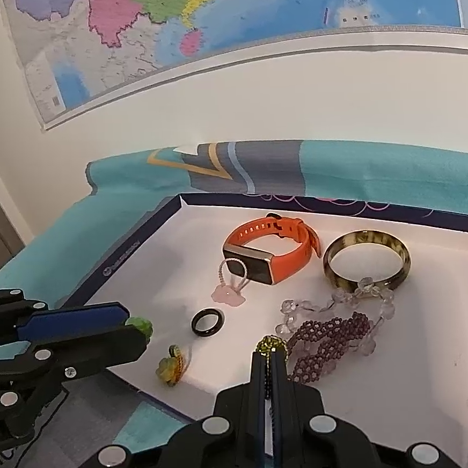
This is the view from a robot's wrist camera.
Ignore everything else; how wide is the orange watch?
I'd estimate 2.7 inches.
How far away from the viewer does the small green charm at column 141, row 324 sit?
About 6.0 inches from the camera.
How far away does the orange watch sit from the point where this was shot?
The orange watch sits about 8.7 inches away.
